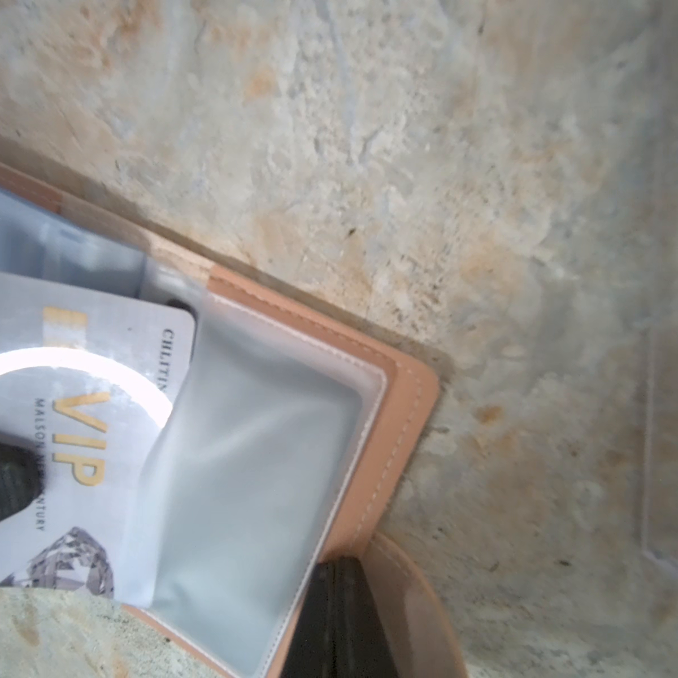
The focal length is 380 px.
<question>Tell me the along-axis distance from the gripper's tips to the card holder at x=410, y=398.</question>
<answer>Around 0.5 in</answer>
<question>lateral/vertical alignment correction for the card holder at x=410, y=398</question>
<answer>0.6 in right, then 1.6 in up</answer>
<question>Checking alignment with the pale card at x=46, y=363: does the arm go left or right?</question>
<answer>Left</answer>
<question>Where is the pale card at x=46, y=363 vertically relative to where my hand is pointing, in the wrist camera image?</question>
<answer>1.8 in up</answer>
